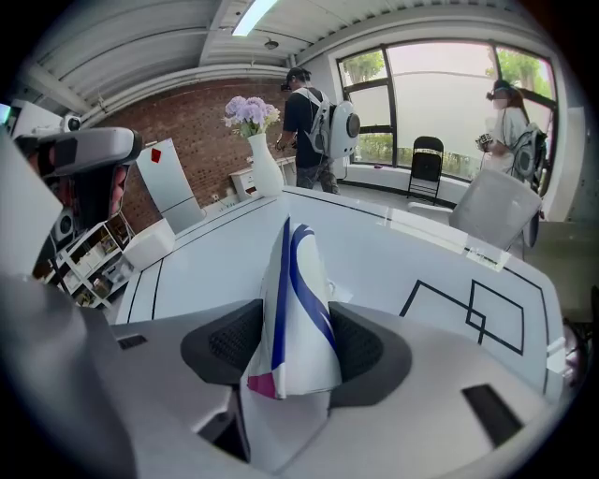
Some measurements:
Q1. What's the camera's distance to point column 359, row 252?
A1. 19.4 cm

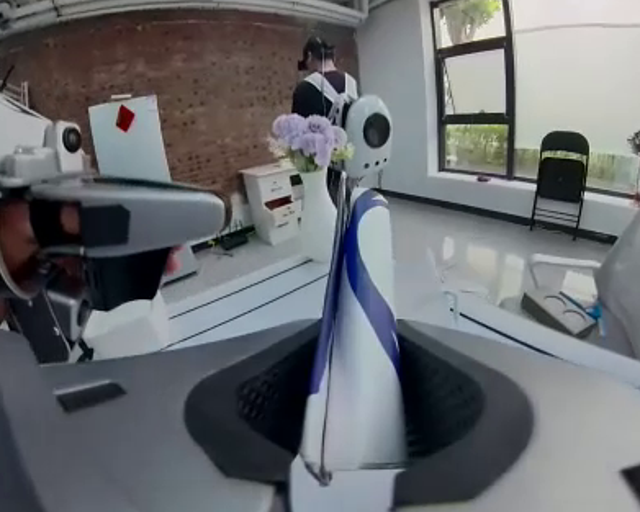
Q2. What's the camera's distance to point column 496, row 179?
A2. 221.8 cm

